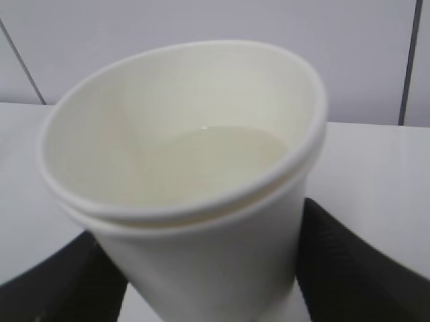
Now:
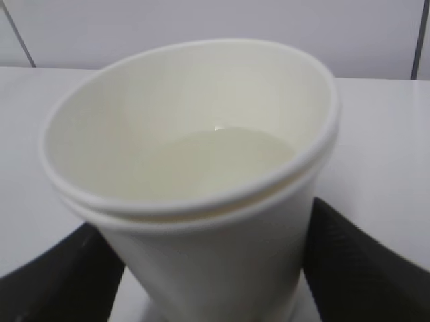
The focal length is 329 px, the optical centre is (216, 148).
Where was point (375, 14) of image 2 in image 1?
[364, 65]
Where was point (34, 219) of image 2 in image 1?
hidden
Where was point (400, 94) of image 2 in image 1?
[388, 140]
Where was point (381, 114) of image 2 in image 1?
[371, 162]
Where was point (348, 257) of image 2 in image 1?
on the gripper
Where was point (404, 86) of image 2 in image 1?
[392, 131]
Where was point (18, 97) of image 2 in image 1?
[29, 137]
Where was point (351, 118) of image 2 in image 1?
[343, 165]
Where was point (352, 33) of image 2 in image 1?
[343, 80]
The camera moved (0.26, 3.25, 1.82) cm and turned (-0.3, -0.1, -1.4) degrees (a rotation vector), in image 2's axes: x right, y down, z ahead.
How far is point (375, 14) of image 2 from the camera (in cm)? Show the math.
Same point in image 1: (364, 65)
Lens distortion: small
Corrected for the turn = (364, 65) rotated by (0.3, 0.1, 1.4) degrees = (367, 67)
Shift in y = 67 − 14 = 53 px
Pixels from centre = 67 − 148 = -81 px
Depth = (focal length × move down − pixels from centre × move ahead) / shift = (329 × 3.25 − (-81) × 1.82) / 53 = (1069.25 − (-147.42)) / 53 = 1216.67 / 53 = 23.0 cm
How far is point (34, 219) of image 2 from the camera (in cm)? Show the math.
Same point in image 1: hidden, so can't triangulate
Estimated depth ≈ 19.1 cm
